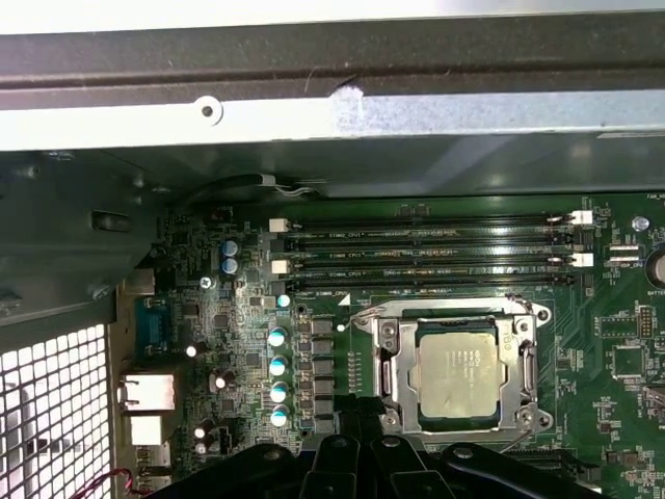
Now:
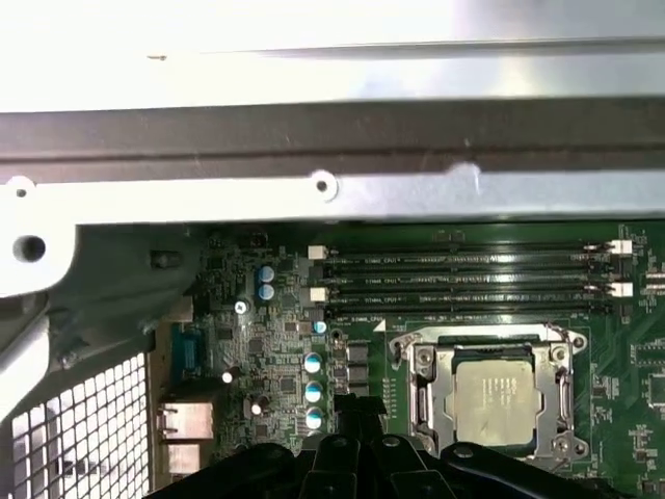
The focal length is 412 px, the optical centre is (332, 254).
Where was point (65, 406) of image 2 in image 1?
[9, 367]
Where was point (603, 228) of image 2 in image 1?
[566, 200]
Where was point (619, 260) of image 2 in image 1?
[581, 231]
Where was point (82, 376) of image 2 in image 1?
[29, 340]
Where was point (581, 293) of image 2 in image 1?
[545, 266]
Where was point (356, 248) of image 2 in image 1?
[319, 223]
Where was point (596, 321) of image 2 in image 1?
[560, 294]
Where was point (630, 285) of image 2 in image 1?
[590, 255]
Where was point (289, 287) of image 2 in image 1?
[254, 262]
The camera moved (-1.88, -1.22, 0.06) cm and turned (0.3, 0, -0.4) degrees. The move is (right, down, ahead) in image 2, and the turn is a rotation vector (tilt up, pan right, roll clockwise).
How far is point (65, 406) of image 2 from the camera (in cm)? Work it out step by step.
In image 1: (9, 367)
Lens distortion: small
Without the rotation = (9, 367) rotated by (-0.3, 0, 0.4) degrees = (8, 367)
Disparity in x = 8 - 65 = -57 px
Pixels from centre = 8 - 332 = -324 px
Depth = (focal length * move right - pixels from centre * move ahead) / disparity = (412 * (-1.88) - (-324) * 0.06) / (-57) = (-774.56 - (-19.44)) / (-57) = -755.12 / (-57) = 13.2 cm
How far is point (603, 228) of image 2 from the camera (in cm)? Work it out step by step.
In image 1: (566, 200)
Lens distortion: small
Without the rotation = (566, 200) rotated by (-0.3, 0, 0.4) degrees = (566, 204)
Disparity in x = 566 - 603 = -37 px
Pixels from centre = 566 - 332 = 234 px
Depth = (focal length * move right - pixels from centre * move ahead) / disparity = (412 * (-1.88) - 234 * 0.06) / (-37) = (-774.56 - 14.04) / (-37) = -788.6 / (-37) = 21.3 cm
